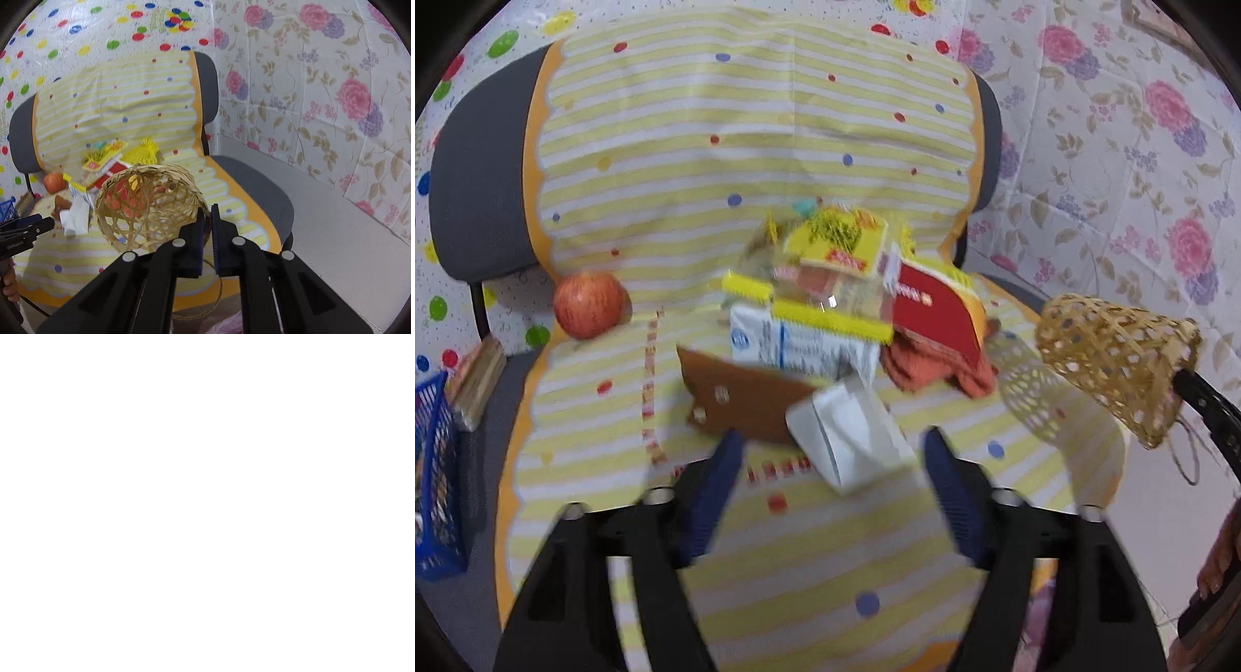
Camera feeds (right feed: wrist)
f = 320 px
I'm about to grab the crumpled white paper located at <854, 435>. How wide is it in mm?

54

Pick the nearer of the red apple located at <588, 306> and the crumpled white paper located at <854, 435>.

crumpled white paper

What's the depth to the red packet located at <931, 311> in mm?

232

For the log: distance between the crumpled white paper located at <854, 435> and the brown card located at <741, 403> in mm?

69

Of the orange cloth located at <937, 368> and the brown card located at <741, 403>, which lies nearer to the camera?

brown card

